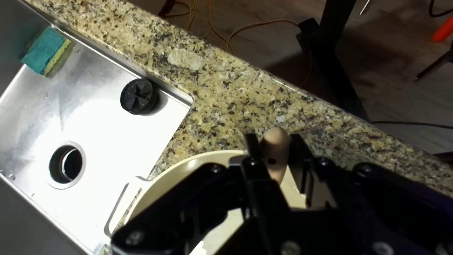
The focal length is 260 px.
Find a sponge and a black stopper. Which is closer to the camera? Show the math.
Sponge: at (46, 51), depth ≈ 64.9 cm
Black stopper: at (137, 96), depth ≈ 58.1 cm
Compare the depths: 58.1 < 64.9
Answer: black stopper
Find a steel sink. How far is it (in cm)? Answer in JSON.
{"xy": [99, 141], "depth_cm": 61.4}
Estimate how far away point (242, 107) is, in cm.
39.8
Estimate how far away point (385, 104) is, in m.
1.183
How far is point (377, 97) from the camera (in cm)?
119.4
